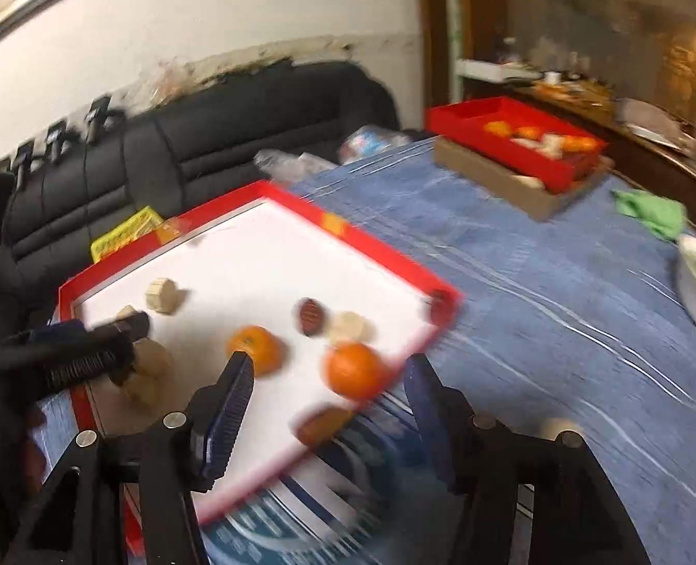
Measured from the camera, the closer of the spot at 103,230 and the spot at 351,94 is the spot at 103,230.
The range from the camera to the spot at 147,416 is 16.8 cm.
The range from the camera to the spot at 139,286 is 25.8 cm.
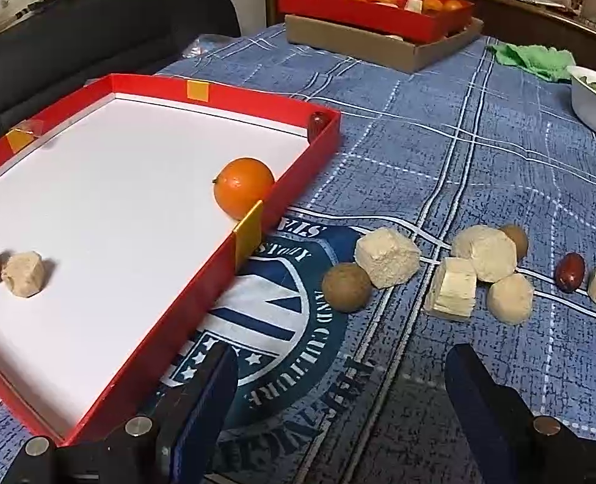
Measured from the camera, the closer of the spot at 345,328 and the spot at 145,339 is the spot at 145,339.
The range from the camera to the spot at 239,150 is 26.4 cm.
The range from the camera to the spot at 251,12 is 139.8 cm.
